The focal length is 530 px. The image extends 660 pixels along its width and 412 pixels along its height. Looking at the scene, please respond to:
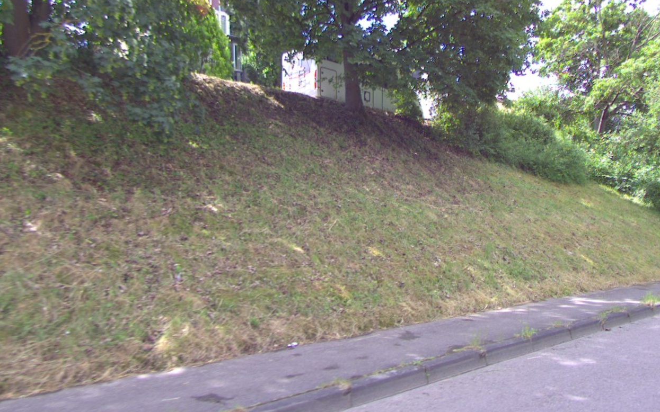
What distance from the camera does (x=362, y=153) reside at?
14.0 metres

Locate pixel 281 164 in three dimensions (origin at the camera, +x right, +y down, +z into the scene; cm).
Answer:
(-103, -84, 1126)

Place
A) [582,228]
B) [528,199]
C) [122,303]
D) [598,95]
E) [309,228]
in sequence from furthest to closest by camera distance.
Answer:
[598,95] > [528,199] > [582,228] > [309,228] > [122,303]

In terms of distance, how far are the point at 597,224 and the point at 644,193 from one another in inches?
344

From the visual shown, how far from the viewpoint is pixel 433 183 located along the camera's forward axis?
14.2m

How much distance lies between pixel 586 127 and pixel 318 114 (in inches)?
772

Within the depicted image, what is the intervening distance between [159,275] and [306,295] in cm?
183

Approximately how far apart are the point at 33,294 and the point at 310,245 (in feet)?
13.4

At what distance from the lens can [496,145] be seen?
2055 centimetres

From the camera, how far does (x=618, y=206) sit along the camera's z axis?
1922 centimetres

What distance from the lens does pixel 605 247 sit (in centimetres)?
1351

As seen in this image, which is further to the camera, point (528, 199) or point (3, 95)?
point (528, 199)

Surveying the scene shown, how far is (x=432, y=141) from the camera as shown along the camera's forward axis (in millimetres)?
18819

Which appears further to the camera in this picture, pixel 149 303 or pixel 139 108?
pixel 139 108

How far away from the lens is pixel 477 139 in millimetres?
19655

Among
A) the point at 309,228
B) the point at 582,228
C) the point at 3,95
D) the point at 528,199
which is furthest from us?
the point at 528,199

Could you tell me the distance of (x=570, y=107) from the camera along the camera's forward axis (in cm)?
2694

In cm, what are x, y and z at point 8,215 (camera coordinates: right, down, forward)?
(-391, 11, 635)

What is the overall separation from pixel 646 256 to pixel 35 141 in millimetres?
14686

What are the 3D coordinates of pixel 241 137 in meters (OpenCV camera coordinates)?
(-2.01, -1.48, 11.97)

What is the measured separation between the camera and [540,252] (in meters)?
11.4

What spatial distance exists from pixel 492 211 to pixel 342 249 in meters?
6.27
